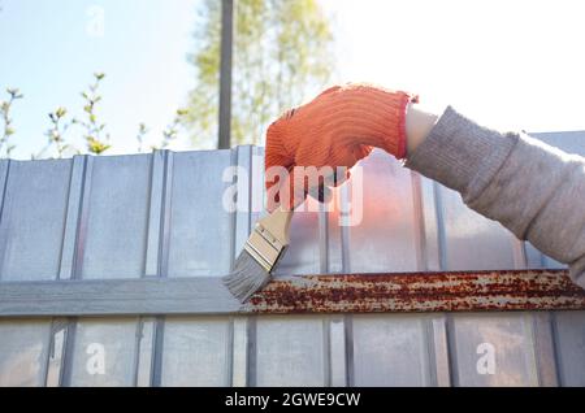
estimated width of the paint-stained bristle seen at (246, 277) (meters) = 0.042
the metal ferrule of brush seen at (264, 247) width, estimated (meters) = 0.042
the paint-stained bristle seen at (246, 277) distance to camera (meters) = 0.807
